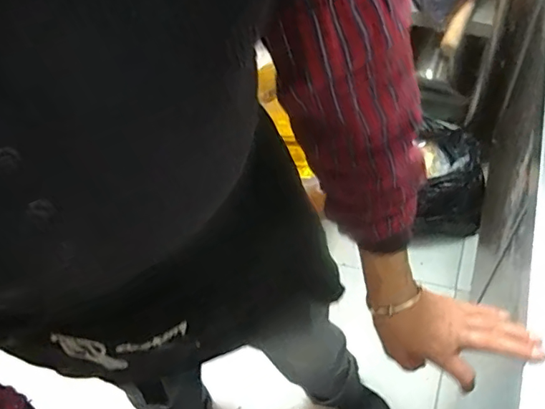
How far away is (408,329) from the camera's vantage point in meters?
0.486

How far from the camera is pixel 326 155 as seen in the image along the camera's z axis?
1.340ft

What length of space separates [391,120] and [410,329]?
228 millimetres

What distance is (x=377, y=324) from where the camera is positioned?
1.614ft

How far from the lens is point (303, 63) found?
1.048ft

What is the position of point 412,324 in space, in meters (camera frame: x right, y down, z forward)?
(0.149, 0.126, 0.488)

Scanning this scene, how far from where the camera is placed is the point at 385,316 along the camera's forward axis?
19.18 inches

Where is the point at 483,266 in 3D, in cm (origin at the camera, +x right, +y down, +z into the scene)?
(59.1, 17.1, 128.3)

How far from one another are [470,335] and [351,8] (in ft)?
1.097

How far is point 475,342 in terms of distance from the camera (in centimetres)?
46.4

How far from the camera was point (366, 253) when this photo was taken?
0.466 metres

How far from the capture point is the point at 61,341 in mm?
433

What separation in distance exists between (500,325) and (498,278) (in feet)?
1.297

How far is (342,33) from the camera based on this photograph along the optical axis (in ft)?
1.002

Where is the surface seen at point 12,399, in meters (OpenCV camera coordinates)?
(-0.204, 0.161, 0.422)
